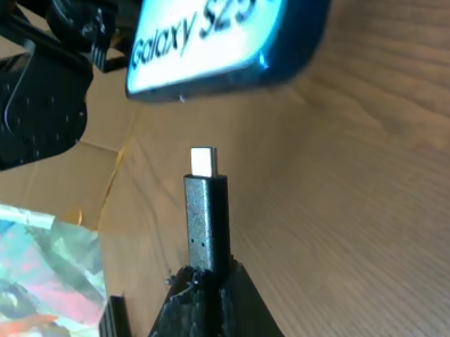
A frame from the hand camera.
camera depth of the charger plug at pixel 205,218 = 8.8 cm
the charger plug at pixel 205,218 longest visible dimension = 3.0 cm
